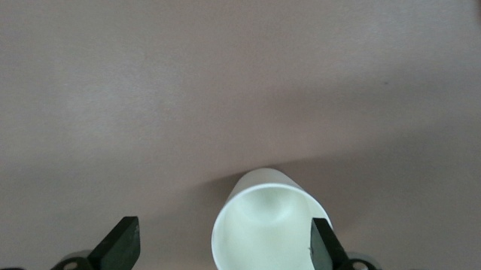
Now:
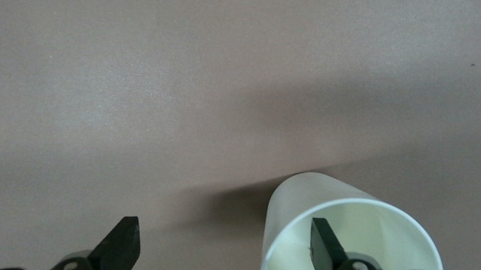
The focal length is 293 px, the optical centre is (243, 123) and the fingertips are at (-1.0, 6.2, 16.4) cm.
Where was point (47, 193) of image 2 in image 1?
[63, 189]
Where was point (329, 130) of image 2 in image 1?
[281, 133]
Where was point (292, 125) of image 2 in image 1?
[251, 131]
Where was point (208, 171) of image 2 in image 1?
[187, 169]
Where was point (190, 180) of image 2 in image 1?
[173, 176]
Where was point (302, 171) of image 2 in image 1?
[259, 167]
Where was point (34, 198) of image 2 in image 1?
[53, 194]
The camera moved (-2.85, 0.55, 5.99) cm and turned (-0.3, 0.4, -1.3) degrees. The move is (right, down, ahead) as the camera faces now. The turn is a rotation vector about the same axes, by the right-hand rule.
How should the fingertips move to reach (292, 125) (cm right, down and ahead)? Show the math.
Same point in image 1: (251, 131)
Lens distortion: small
Without the rotation = (251, 131) rotated by (0.3, -0.4, 1.3) degrees = (249, 130)
Shift in x = 249 - 292 = -43 px
Pixels from centre = 249 - 243 = 6 px
Depth = (focal length * move right - pixels from centre * move ahead) / shift = (293 * (-2.85) - 6 * 5.99) / (-43) = (-835.05 - 35.94) / (-43) = -870.99 / (-43) = 20.3 cm
Right of the camera = (x - centre x) * depth / focal length = (292 - 243) * 20.3 / 293 = 3.4 cm
Down from the camera = (y - centre y) * depth / focal length = (125 - 123) * 20.3 / 293 = 0.1 cm
From the fingertips = (right, down, depth) - fingertips = (3.4, 0.1, 20.3) - (-1.0, 6.2, 16.4) = (4.4, -6.1, 3.9) cm
Would the fingertips close on that exact spot? no
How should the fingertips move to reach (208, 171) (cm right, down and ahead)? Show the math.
Same point in image 1: (187, 169)
Lens distortion: small
Without the rotation = (187, 169) rotated by (0.3, -0.4, 1.3) degrees = (184, 166)
Shift in x = 184 - 208 = -24 px
Pixels from centre = 184 - 243 = -59 px
Depth = (focal length * move right - pixels from centre * move ahead) / shift = (293 * (-2.85) - (-59) * 5.99) / (-24) = (-835.05 - (-353.41)) / (-24) = -481.64 / (-24) = 20.1 cm
Right of the camera = (x - centre x) * depth / focal length = (208 - 243) * 20.1 / 293 = -2.4 cm
Down from the camera = (y - centre y) * depth / focal length = (171 - 123) * 20.1 / 293 = 3.3 cm
From the fingertips = (right, down, depth) - fingertips = (-2.4, 3.3, 20.1) - (-1.0, 6.2, 16.4) = (-1.4, -2.9, 3.7) cm
Would the fingertips close on that exact spot? no
